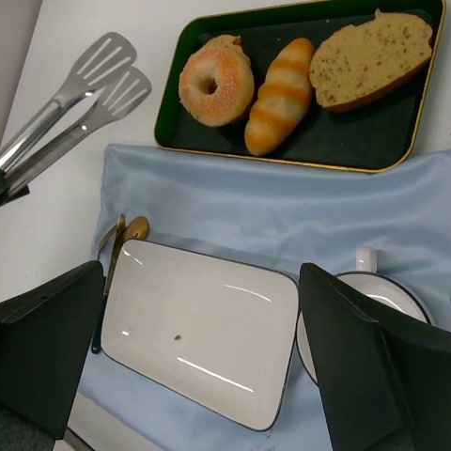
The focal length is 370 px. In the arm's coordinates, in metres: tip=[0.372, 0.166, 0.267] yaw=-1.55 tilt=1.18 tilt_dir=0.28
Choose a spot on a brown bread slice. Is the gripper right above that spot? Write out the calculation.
Brown bread slice: pixel (370, 60)
Where the gripper would land: (348, 294)
Offset right in the picture ~ 0.046 m
Offset up in the picture ~ 0.214 m
Picture right, in the arm's axes = (cos(yaw), sin(yaw)) = (cos(-1.55), sin(-1.55)) = (0.021, -1.000)
Picture up, in the arm's axes = (-sin(yaw), cos(yaw)) = (1.000, 0.021)
Move = offset right * picture right + offset up * picture up = 0.046 * (0.021, -1.000) + 0.214 * (1.000, 0.021) = (0.215, -0.042) m
Goal = tip + move = (0.372, 0.166) + (0.215, -0.042) = (0.587, 0.124) m
Length of the move = sqrt(0.215**2 + (-0.042)**2) = 0.219 m
Lined up (within 0.02 m)? 0.219 >= 0.02, so no
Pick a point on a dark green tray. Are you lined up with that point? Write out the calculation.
Dark green tray: pixel (372, 143)
Where the gripper would land: (348, 294)
Offset right in the picture ~ 0.035 m
Offset up in the picture ~ 0.143 m
Picture right, in the arm's axes = (cos(yaw), sin(yaw)) = (cos(-1.55), sin(-1.55)) = (0.021, -1.000)
Picture up, in the arm's axes = (-sin(yaw), cos(yaw)) = (1.000, 0.021)
Move = offset right * picture right + offset up * picture up = 0.035 * (0.021, -1.000) + 0.143 * (1.000, 0.021) = (0.144, -0.032) m
Goal = tip + move = (0.372, 0.166) + (0.144, -0.032) = (0.516, 0.134) m
Length of the move = sqrt(0.144**2 + (-0.032)**2) = 0.148 m
Lined up (within 0.02 m)? 0.148 >= 0.02, so no
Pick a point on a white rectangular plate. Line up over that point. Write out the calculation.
White rectangular plate: pixel (201, 329)
Where the gripper would land: (348, 294)
Offset right in the picture ~ -0.161 m
Offset up in the picture ~ -0.036 m
Picture right, in the arm's axes = (cos(yaw), sin(yaw)) = (cos(-1.55), sin(-1.55)) = (0.021, -1.000)
Picture up, in the arm's axes = (-sin(yaw), cos(yaw)) = (1.000, 0.021)
Move = offset right * picture right + offset up * picture up = -0.161 * (0.021, -1.000) + (-0.036) * (1.000, 0.021) = (-0.039, 0.160) m
Goal = tip + move = (0.372, 0.166) + (-0.039, 0.160) = (0.333, 0.326) m
Length of the move = sqrt((-0.039)**2 + 0.160**2) = 0.165 m
Lined up before moving (within 0.02 m)? 0.165 >= 0.02, so no
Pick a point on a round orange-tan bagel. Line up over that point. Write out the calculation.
Round orange-tan bagel: pixel (216, 82)
Where the gripper would land: (348, 294)
Offset right in the picture ~ -0.103 m
Offset up in the picture ~ 0.224 m
Picture right, in the arm's axes = (cos(yaw), sin(yaw)) = (cos(-1.55), sin(-1.55)) = (0.021, -1.000)
Picture up, in the arm's axes = (-sin(yaw), cos(yaw)) = (1.000, 0.021)
Move = offset right * picture right + offset up * picture up = -0.103 * (0.021, -1.000) + 0.224 * (1.000, 0.021) = (0.222, 0.108) m
Goal = tip + move = (0.372, 0.166) + (0.222, 0.108) = (0.594, 0.274) m
Length of the move = sqrt(0.222**2 + 0.108**2) = 0.247 m
Lined up before moving (within 0.02 m)? 0.247 >= 0.02, so no
